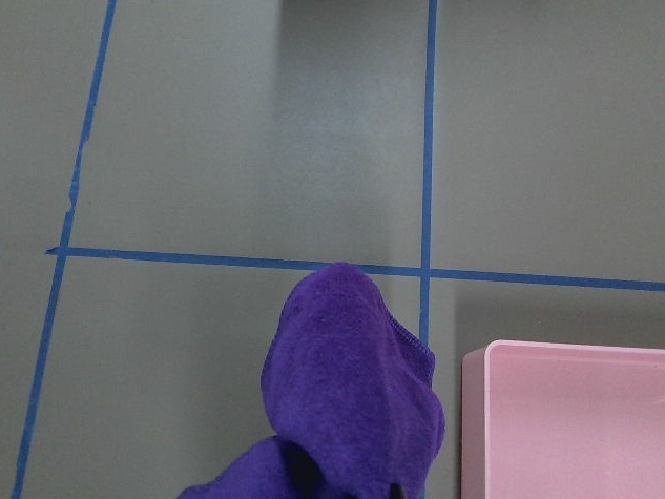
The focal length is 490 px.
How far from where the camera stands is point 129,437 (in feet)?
1.63

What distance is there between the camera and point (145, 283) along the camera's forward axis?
0.53m

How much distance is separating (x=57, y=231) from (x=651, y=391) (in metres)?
0.67

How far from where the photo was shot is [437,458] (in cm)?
50.1

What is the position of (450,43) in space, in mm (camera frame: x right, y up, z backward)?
(146, 255, -601)

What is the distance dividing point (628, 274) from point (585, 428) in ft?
0.58

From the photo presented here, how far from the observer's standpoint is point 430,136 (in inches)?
22.65

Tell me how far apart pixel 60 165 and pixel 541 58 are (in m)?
0.59

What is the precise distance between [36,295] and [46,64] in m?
0.28

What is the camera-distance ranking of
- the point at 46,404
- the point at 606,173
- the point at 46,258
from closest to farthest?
1. the point at 46,404
2. the point at 46,258
3. the point at 606,173

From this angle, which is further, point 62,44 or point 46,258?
point 62,44

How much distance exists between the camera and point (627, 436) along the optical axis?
506 millimetres

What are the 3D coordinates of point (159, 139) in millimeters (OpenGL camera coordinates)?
(-202, 129, -566)

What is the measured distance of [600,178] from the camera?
1.866 ft

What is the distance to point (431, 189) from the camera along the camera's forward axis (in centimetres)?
56.1

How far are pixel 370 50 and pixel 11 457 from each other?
0.60 meters

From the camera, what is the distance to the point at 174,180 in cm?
55.6

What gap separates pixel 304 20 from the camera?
0.60 m

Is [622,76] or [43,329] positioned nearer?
[43,329]

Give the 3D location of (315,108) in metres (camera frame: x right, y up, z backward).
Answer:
(-0.020, 0.168, -0.579)

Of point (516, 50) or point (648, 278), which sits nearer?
point (648, 278)

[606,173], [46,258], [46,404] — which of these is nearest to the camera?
[46,404]

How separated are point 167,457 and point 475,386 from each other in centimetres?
31.5
